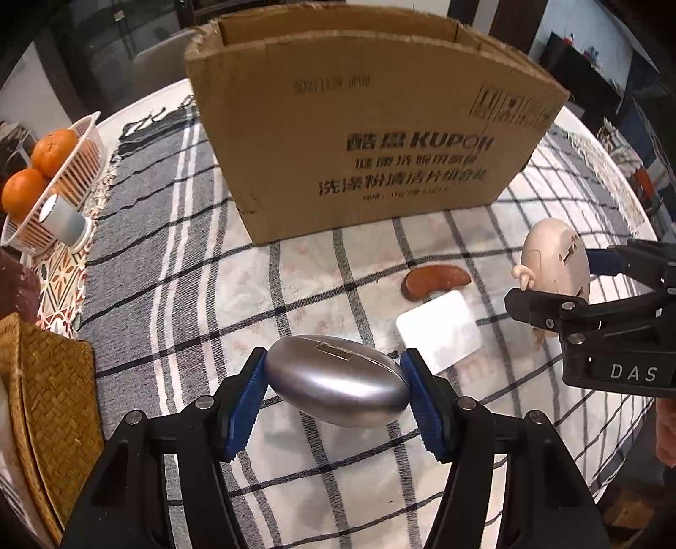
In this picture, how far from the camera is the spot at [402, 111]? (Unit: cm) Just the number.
10

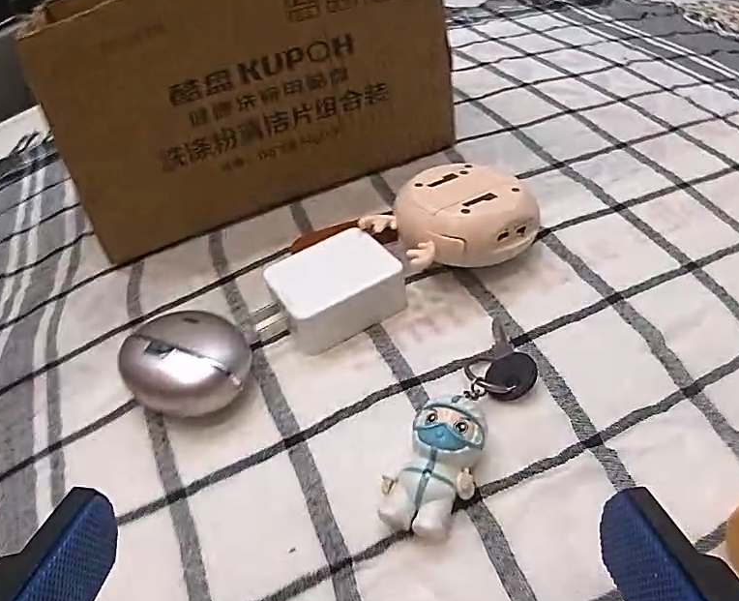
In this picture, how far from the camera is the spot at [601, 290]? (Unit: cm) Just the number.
26

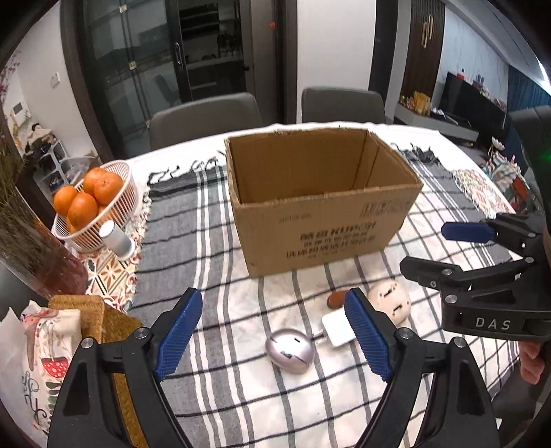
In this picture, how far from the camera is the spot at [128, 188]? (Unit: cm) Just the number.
37

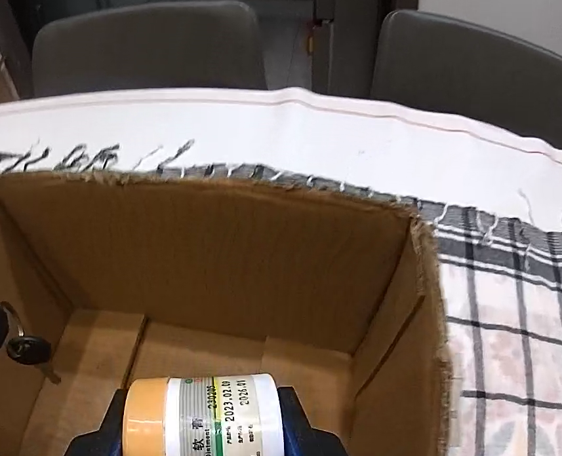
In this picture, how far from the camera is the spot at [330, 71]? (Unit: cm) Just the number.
158

